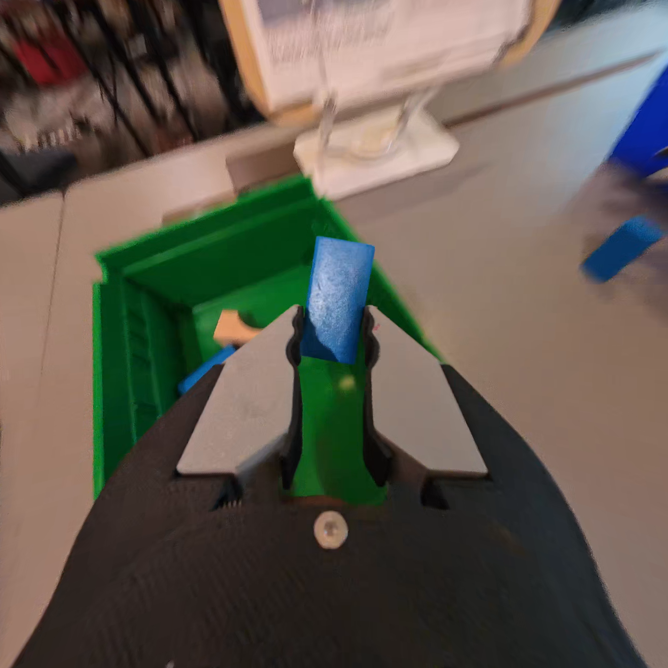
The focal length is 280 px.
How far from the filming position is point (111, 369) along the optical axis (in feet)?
0.671

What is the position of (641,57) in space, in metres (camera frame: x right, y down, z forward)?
(0.552, -0.496, 0.504)

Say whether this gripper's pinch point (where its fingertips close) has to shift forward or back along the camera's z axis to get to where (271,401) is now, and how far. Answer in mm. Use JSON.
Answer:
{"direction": "back", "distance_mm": 72}

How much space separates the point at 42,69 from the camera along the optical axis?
2519mm

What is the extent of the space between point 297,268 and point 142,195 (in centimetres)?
31.6

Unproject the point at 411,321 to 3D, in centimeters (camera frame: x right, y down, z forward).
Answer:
(5.2, -0.8, 19.0)

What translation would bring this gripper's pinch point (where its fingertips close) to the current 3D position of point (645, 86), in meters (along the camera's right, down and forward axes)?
(0.516, -0.395, 0.310)

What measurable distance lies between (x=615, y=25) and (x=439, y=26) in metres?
0.633

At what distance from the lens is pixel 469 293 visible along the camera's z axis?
31.4 centimetres

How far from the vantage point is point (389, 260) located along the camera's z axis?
0.346m

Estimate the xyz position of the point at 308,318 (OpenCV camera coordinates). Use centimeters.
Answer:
(-1.3, -0.8, 14.5)

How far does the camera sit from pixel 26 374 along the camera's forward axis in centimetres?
31.6

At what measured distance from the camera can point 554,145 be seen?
416 mm

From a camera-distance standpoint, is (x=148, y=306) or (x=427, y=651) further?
(x=148, y=306)

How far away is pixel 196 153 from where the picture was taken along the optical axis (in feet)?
1.626

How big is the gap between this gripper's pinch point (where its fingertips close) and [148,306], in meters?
0.229

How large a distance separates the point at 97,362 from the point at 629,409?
0.430m

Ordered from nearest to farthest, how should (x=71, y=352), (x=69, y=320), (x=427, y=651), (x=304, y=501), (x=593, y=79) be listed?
(x=427, y=651) < (x=304, y=501) < (x=71, y=352) < (x=69, y=320) < (x=593, y=79)

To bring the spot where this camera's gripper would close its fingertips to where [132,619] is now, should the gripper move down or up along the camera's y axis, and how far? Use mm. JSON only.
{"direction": "down", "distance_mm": 55}

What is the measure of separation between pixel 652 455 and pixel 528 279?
0.187 metres

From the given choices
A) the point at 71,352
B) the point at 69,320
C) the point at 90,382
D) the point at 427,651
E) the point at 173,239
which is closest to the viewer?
the point at 427,651

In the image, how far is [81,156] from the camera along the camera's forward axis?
196.6 centimetres

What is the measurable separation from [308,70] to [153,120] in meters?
2.610

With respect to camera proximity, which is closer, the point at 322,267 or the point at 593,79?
the point at 322,267

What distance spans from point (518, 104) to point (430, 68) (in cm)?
30.1

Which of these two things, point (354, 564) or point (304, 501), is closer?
point (354, 564)

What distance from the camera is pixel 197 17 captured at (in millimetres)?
1310
